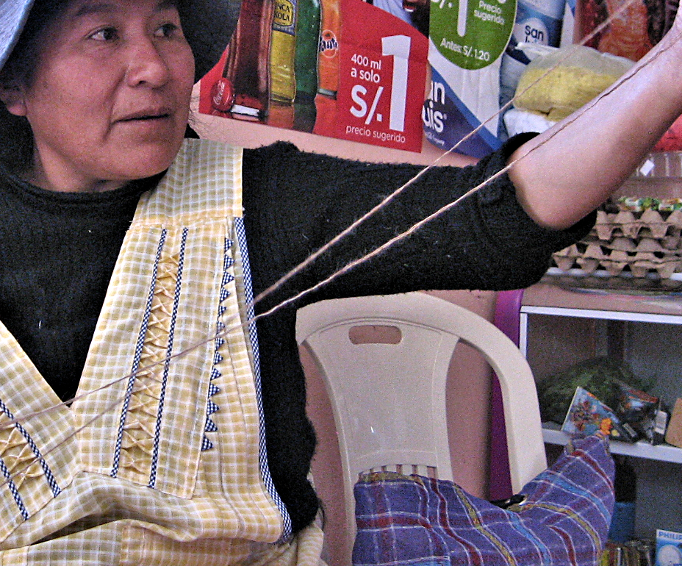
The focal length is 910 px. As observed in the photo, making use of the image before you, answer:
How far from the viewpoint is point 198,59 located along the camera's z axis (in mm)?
1118

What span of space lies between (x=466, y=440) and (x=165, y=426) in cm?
104

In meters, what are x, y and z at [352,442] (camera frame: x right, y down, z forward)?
(0.02, 0.23, 1.34)

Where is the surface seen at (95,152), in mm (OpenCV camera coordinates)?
(-252, -134, 927)

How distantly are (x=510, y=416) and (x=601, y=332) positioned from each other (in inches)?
19.0

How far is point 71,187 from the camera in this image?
99 cm

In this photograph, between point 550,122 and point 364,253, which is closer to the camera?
point 364,253

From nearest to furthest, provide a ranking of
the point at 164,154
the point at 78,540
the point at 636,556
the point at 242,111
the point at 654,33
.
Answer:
the point at 78,540 < the point at 164,154 < the point at 242,111 < the point at 636,556 < the point at 654,33

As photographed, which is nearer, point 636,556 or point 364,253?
point 364,253

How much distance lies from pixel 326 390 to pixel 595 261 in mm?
635

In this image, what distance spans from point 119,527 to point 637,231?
121cm

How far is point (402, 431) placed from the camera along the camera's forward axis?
4.59 feet

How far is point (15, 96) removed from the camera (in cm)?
100

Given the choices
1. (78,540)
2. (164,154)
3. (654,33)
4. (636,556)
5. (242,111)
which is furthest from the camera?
(654,33)

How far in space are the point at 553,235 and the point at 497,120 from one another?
3.64 ft

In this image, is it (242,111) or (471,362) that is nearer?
(242,111)

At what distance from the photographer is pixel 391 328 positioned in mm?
1631

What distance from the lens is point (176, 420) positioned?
0.84 m

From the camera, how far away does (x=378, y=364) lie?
141 cm

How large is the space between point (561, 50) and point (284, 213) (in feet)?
3.65

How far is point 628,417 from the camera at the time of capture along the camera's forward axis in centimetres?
175

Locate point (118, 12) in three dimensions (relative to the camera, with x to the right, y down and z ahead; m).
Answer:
(-0.23, -0.28, 0.92)

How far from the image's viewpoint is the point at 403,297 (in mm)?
1436
